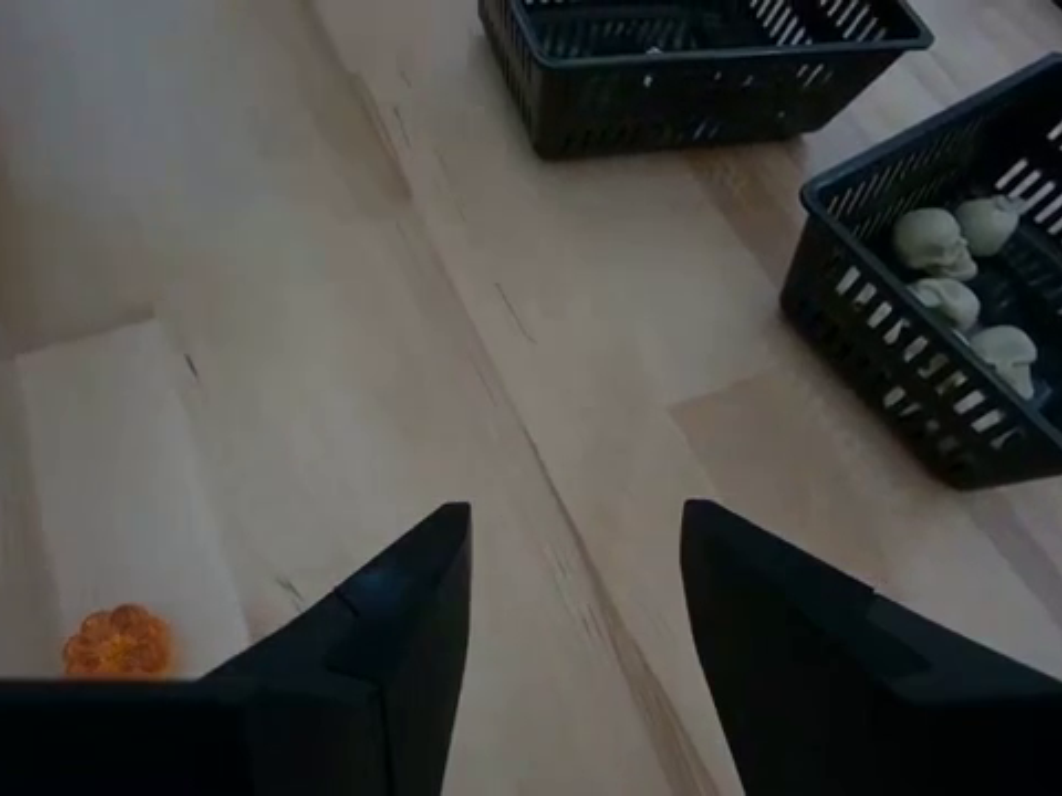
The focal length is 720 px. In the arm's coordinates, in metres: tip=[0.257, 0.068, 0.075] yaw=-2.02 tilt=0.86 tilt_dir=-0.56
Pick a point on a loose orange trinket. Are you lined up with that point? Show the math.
Loose orange trinket: pixel (120, 642)
Spot straight below the gripper: (504, 635)
Error right in the image ≈ -0.094 m
Error up in the image ≈ -0.006 m
Image right, in the arm's axes = (cos(yaw), sin(yaw)) = (cos(-2.02), sin(-2.02)) = (-0.434, -0.901)
Image up, in the arm's axes = (-sin(yaw), cos(yaw)) = (0.901, -0.434)
Move = error right × image right + error up × image up = -0.094 × (-0.434, -0.901) + (-0.006) × (0.901, -0.434) = (0.035, 0.087) m
New position = tip + move = (0.257, 0.068) + (0.035, 0.087) = (0.292, 0.155) m
Length of the move = √(0.035² + 0.087²) = 0.094 m
Lined up (within 0.02 m)? 0.094 ≥ 0.02, so no
